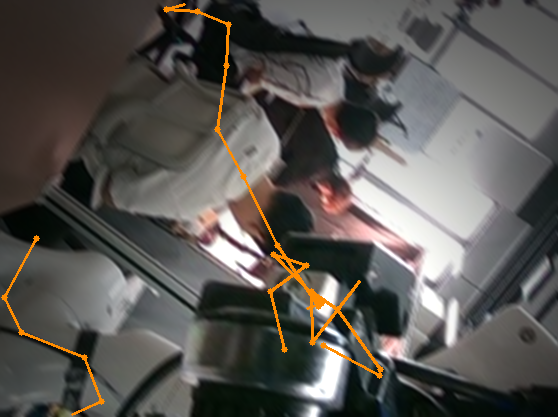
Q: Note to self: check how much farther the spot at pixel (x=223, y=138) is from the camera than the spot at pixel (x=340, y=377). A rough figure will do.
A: About 75 inches
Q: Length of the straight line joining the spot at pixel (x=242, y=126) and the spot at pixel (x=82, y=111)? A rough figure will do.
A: About 25 inches
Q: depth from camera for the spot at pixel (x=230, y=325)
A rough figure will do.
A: About 6 inches
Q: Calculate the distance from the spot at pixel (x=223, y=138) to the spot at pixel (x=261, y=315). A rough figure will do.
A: About 76 inches
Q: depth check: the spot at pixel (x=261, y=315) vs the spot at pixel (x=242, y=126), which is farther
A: The spot at pixel (x=242, y=126)
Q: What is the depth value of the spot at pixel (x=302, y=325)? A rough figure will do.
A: About 6 inches
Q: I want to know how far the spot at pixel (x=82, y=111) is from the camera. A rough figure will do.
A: About 60 inches
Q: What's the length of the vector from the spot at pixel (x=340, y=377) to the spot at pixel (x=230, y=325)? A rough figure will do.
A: About 1 inch
